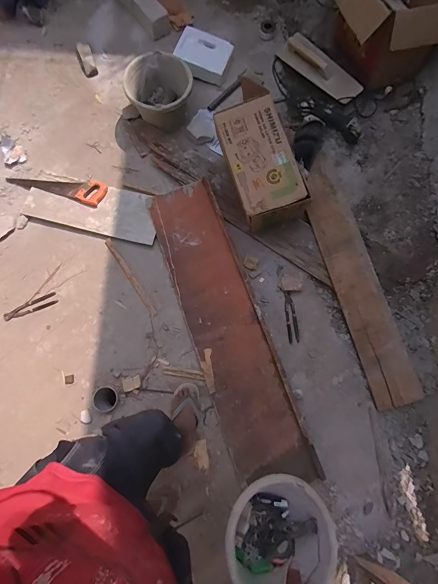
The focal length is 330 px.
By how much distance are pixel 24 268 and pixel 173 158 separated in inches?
33.07

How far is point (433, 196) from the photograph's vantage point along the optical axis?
147.5cm

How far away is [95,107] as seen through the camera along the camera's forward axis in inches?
63.69

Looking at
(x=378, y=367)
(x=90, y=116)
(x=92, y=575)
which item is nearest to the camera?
(x=92, y=575)

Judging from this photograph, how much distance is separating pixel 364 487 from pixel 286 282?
878 millimetres

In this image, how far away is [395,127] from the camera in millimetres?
1567

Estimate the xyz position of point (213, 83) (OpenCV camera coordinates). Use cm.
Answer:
(-2.8, -105.2, 167.2)

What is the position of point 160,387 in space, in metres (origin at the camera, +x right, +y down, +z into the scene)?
(-0.241, 0.392, 1.367)

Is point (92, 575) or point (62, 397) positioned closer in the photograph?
point (92, 575)

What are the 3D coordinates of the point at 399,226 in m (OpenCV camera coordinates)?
(0.797, -0.289, 1.466)

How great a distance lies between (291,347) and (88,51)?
1.782 metres

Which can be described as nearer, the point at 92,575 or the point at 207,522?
the point at 92,575

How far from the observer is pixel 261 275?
4.900 ft

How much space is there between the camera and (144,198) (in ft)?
5.015

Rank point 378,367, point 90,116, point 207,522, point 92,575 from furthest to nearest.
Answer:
point 90,116, point 378,367, point 207,522, point 92,575

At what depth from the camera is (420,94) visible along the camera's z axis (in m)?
1.563

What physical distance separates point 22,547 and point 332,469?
129.9cm

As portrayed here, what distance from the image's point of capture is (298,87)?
1690 millimetres

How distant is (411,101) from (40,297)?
1939 mm

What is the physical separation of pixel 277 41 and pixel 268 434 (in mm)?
1944

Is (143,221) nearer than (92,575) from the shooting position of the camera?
No

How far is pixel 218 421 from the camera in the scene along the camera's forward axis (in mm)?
1336

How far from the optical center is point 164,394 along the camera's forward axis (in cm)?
136.7
